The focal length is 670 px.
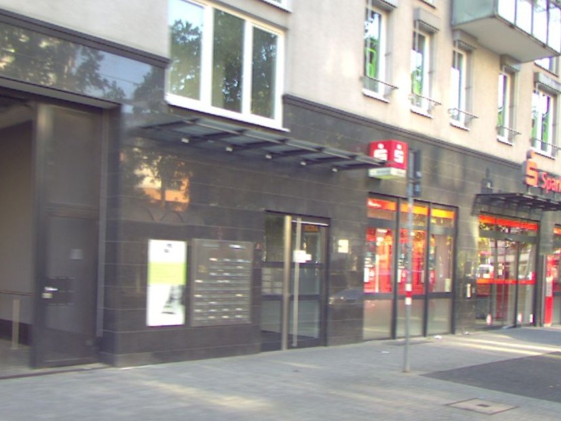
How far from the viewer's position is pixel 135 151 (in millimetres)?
9282

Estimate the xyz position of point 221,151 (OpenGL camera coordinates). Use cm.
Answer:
(-95, 88, -1056)

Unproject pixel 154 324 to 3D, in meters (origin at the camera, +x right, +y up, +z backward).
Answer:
(-1.82, -1.58, -9.40)

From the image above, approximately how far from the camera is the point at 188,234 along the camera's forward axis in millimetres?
9965

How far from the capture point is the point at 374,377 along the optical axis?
9159 mm

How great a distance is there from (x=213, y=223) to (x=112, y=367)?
280cm

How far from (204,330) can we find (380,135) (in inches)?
230

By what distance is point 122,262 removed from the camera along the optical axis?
9.04m

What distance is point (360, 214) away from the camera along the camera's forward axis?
43.7 ft

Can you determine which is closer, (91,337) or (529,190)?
(91,337)

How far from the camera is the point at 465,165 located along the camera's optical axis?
54.3 feet

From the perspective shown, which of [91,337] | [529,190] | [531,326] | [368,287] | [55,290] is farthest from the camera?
[531,326]

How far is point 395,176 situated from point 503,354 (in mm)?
4043

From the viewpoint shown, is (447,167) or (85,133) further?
(447,167)

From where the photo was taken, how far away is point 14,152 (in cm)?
1122

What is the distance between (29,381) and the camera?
7.34m

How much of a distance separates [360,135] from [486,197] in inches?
214

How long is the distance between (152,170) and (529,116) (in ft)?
42.9

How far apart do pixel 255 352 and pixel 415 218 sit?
709 cm

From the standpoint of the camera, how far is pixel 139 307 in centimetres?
928

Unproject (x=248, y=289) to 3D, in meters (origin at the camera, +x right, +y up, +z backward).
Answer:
(-0.53, -1.24, -10.84)

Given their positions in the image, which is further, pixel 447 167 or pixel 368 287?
pixel 447 167

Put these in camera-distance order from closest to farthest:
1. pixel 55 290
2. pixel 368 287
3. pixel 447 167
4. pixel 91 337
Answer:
pixel 55 290 → pixel 91 337 → pixel 368 287 → pixel 447 167
